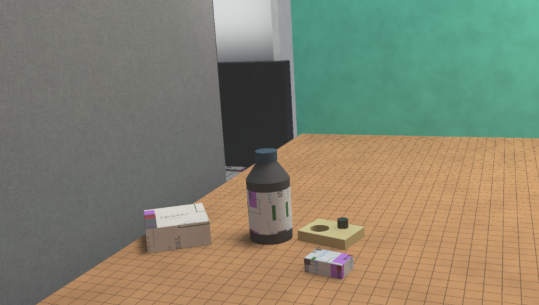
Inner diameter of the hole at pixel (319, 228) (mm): 27mm
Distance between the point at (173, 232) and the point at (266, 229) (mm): 126mm
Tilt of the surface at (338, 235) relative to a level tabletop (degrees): 2°
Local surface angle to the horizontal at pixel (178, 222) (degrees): 2°
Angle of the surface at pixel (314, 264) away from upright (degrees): 0°
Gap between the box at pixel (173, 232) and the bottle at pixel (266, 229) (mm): 54mm
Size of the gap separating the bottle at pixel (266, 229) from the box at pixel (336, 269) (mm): 80mm
